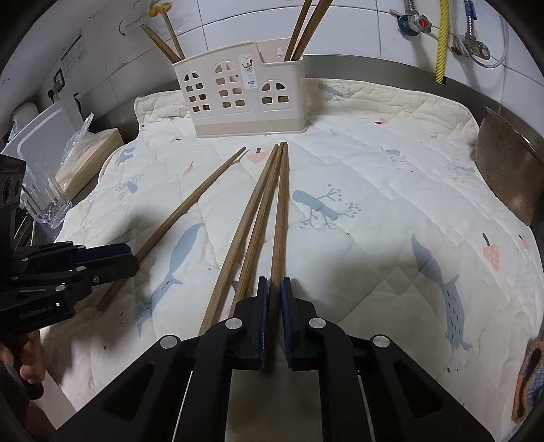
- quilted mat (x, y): [374, 204]
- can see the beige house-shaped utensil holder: true
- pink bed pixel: can't see any pink bed
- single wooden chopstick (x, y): [190, 204]
